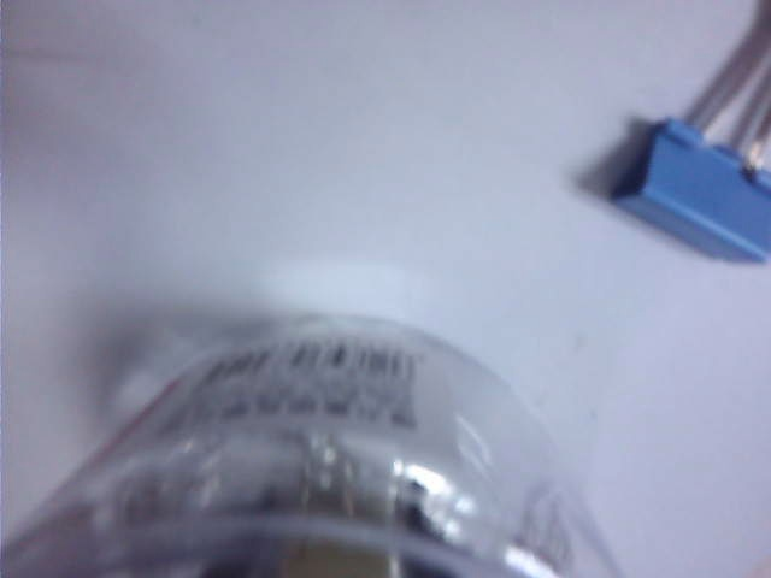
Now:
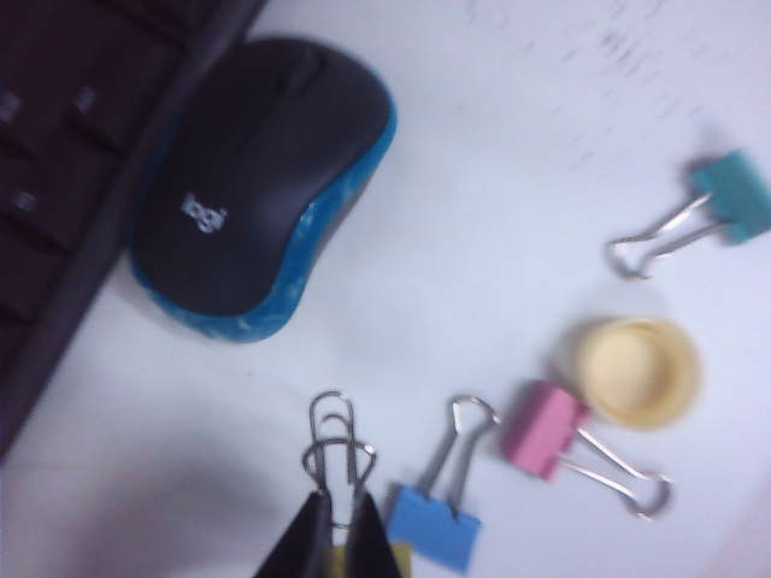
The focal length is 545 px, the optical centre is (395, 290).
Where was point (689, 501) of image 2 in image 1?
out of view
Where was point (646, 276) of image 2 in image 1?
out of view
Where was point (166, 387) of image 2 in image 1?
out of view
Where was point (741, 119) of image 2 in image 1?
out of view
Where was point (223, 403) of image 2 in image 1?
out of view
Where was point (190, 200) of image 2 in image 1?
out of view
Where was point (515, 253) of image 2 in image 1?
out of view
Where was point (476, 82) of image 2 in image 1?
out of view
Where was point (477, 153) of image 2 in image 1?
out of view
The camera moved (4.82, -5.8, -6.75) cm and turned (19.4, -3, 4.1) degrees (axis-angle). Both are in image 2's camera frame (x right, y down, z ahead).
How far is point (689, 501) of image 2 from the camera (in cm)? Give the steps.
Match in image 1: out of view, so can't triangulate
Estimated depth ≈ 16.1 cm
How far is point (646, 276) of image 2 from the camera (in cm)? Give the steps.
Match in image 1: out of view, so can't triangulate
Estimated depth ≈ 16.6 cm
